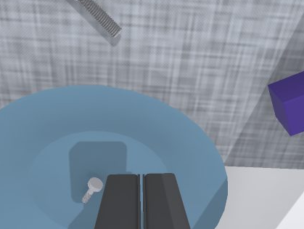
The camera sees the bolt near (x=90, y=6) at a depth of 17 centimetres.
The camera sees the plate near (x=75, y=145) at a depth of 23 centimetres.
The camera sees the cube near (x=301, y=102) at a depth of 19 centimetres.
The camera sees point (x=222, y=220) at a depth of 29 centimetres.
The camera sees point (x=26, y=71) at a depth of 20 centimetres.
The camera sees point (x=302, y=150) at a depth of 25 centimetres.
